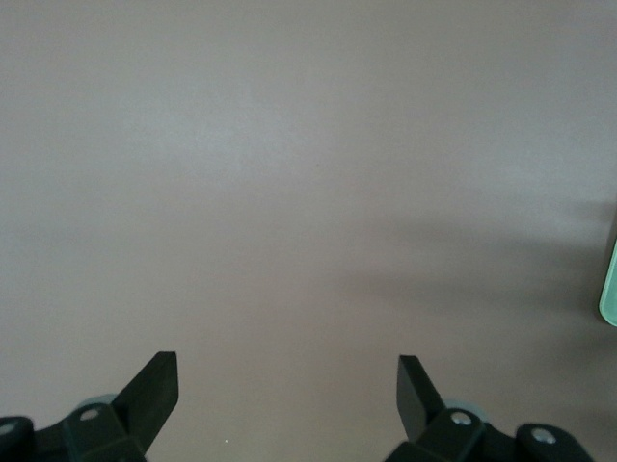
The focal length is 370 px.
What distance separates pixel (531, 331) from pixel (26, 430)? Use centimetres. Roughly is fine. roughly 66cm
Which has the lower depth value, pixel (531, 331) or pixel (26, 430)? pixel (26, 430)
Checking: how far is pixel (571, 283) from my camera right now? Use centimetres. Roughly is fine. roughly 58cm
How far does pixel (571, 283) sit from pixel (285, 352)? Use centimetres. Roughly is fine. roughly 47cm
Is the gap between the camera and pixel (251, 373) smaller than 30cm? no
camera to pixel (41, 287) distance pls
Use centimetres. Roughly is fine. roughly 64cm
